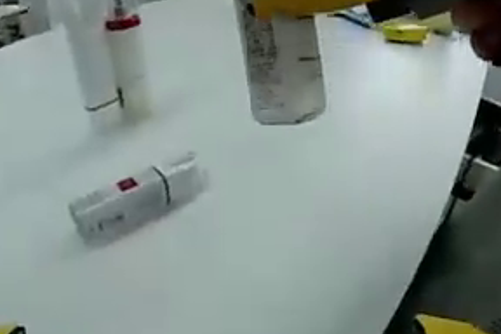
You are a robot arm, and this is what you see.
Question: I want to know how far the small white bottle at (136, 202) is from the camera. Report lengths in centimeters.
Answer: 29.4

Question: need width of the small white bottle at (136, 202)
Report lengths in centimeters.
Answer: 4.1

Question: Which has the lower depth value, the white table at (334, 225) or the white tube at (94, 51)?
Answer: white table

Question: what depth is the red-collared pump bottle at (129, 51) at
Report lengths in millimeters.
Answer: 401

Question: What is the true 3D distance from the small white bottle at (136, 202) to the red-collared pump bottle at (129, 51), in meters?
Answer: 0.195

